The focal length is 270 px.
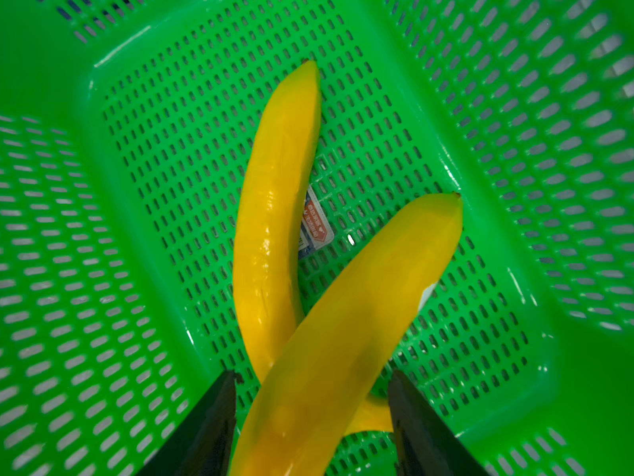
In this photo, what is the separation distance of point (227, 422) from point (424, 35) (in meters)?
0.185

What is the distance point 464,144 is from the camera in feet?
0.494

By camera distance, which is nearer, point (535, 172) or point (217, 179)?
point (535, 172)

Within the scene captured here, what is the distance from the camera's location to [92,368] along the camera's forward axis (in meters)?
0.122

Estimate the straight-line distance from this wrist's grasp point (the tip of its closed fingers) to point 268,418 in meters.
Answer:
0.021

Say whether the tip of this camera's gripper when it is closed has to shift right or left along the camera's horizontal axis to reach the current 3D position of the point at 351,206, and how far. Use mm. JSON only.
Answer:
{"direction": "right", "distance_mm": 22}

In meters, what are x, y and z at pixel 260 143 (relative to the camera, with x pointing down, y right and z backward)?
(-0.047, -0.030, -0.142)

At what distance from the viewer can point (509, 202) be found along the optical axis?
0.143 meters

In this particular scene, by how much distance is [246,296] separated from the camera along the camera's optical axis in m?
0.139

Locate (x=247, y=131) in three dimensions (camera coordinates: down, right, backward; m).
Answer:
(-0.064, -0.045, -0.170)

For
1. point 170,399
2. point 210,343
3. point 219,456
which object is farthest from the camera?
point 210,343

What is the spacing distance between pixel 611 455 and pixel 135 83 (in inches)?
12.76

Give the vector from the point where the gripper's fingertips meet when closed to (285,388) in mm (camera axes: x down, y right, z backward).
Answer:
(4, -11, -6)

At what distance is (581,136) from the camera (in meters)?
0.101

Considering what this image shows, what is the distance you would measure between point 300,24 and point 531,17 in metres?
0.126

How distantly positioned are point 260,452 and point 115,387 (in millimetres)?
83

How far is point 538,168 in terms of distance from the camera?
12.1 cm

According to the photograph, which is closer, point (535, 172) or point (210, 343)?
point (535, 172)

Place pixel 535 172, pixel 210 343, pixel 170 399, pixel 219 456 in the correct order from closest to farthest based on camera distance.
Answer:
pixel 219 456 → pixel 535 172 → pixel 170 399 → pixel 210 343

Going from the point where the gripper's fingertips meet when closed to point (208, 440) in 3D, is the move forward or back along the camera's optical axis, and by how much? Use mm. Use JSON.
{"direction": "back", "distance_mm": 25}

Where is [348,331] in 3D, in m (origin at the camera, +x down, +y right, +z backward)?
(0.035, 0.013, -0.110)

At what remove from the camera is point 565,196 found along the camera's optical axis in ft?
0.382

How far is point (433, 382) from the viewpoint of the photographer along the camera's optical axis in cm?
15.9

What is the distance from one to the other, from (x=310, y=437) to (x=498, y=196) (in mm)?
143

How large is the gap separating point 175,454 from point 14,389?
90mm

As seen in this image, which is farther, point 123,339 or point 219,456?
point 123,339

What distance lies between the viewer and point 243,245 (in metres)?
0.140
